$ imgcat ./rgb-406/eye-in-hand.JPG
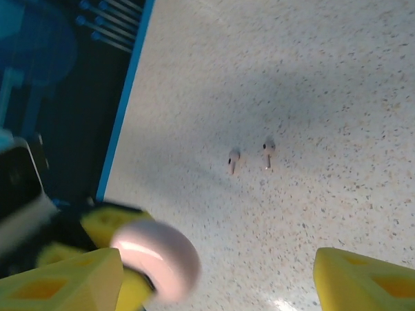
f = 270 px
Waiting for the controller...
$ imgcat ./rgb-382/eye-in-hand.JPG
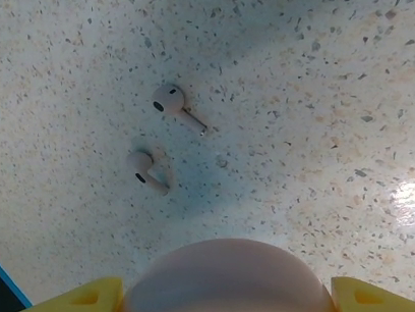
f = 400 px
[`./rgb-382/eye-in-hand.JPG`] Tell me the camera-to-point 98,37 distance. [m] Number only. 0.215
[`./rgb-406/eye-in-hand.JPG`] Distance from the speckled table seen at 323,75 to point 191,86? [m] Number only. 0.241
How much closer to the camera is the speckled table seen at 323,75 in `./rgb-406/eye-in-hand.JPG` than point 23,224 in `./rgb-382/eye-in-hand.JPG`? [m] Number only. 0.123
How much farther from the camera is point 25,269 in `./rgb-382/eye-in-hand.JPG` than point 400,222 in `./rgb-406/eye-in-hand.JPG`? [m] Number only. 0.272
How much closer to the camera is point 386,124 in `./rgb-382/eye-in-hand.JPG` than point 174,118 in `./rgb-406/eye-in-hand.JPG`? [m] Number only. 0.348
